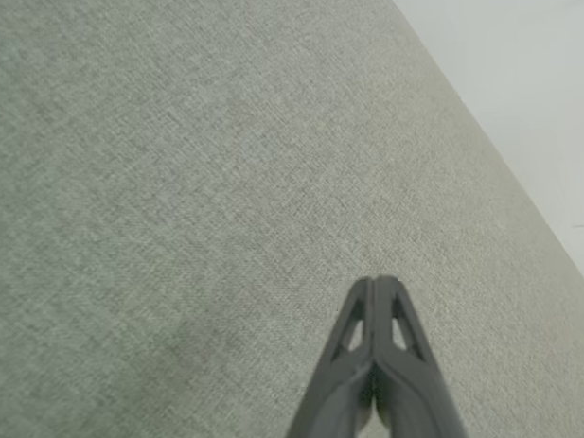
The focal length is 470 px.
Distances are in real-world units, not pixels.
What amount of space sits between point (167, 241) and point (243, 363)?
4.2 cm

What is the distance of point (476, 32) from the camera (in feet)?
1.667

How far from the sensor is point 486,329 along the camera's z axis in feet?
0.714

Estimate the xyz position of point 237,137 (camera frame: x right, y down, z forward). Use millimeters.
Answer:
(-19, -28, 165)

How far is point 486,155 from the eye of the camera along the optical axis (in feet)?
1.113

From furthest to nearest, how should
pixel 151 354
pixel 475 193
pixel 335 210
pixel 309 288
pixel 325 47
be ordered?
pixel 475 193, pixel 325 47, pixel 335 210, pixel 309 288, pixel 151 354

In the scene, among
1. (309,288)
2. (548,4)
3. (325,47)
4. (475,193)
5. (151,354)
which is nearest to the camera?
(151,354)

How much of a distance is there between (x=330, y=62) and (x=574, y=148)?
445 millimetres

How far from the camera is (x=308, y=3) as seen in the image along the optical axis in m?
0.236

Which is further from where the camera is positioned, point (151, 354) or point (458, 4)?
point (458, 4)

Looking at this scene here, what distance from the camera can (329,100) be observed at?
20.9 cm

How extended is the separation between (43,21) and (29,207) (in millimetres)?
56

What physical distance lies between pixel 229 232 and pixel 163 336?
0.124ft

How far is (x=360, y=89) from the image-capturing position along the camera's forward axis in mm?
232

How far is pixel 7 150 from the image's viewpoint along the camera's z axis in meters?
0.122

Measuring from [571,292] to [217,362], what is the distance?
0.327 meters

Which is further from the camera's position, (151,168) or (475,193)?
(475,193)

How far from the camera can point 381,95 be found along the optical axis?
24.5 centimetres

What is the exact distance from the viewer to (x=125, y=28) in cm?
15.6

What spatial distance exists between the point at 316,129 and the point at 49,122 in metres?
0.097

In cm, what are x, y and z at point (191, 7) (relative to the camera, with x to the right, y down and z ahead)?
(-3.6, -7.7, 17.8)

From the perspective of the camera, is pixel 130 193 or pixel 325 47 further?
pixel 325 47

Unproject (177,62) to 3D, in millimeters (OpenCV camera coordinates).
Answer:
(-37, -51, 162)
